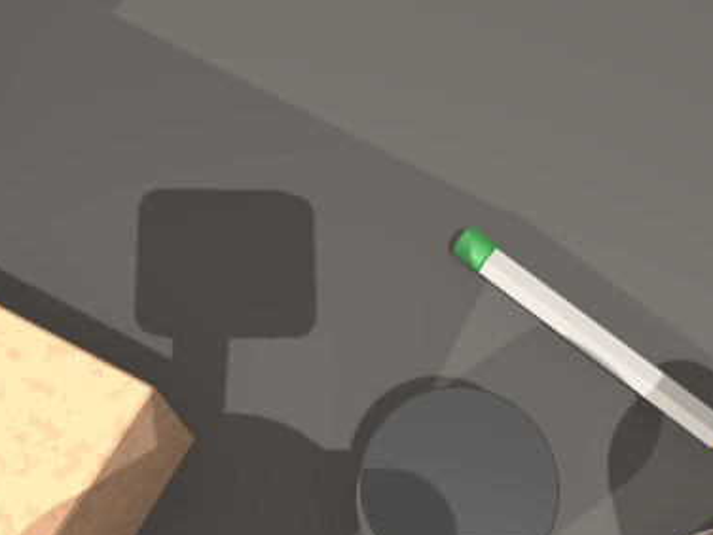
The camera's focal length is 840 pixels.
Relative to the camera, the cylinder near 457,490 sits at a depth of 221 mm.
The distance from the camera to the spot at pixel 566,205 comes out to 282 mm.
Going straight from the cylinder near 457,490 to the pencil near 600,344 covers 68 mm.
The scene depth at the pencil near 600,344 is 253 mm.
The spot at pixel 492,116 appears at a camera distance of 295 mm.
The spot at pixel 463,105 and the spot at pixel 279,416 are 126 mm apart.
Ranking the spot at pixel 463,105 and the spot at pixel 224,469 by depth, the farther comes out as the spot at pixel 463,105.
